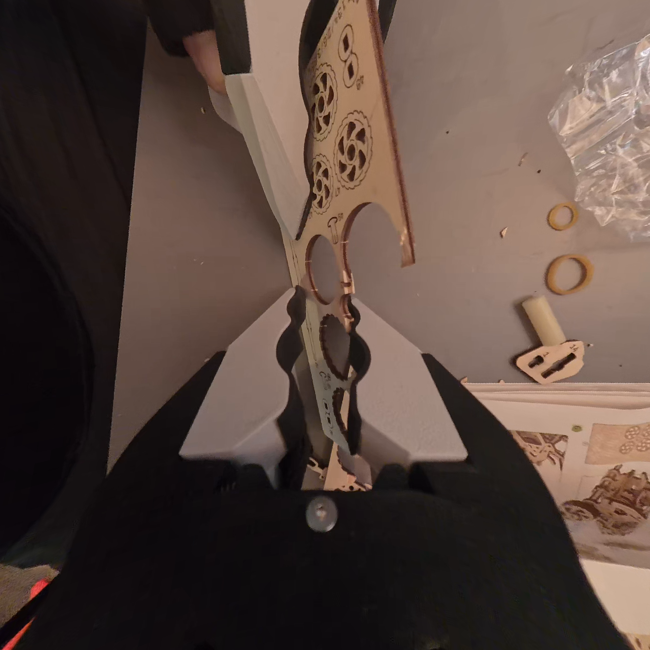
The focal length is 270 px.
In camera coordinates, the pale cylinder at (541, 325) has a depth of 139mm.
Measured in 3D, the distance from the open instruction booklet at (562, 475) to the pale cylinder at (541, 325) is 76mm.
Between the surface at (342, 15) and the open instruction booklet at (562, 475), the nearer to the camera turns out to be the surface at (342, 15).
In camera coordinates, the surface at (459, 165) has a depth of 141mm.
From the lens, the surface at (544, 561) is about 47mm away.
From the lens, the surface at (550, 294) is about 143mm away.
